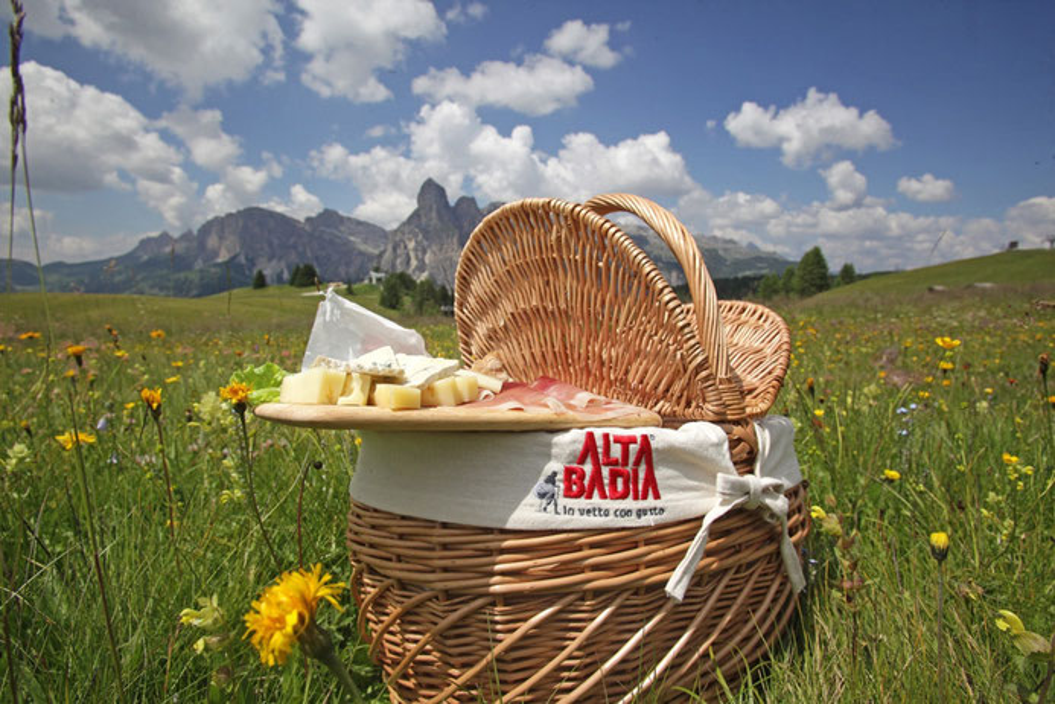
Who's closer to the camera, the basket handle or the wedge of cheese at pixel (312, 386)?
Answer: The wedge of cheese
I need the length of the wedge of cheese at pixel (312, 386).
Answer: 51 mm
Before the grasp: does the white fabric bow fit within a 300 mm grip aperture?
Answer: Yes
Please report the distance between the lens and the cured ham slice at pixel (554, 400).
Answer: 627 mm
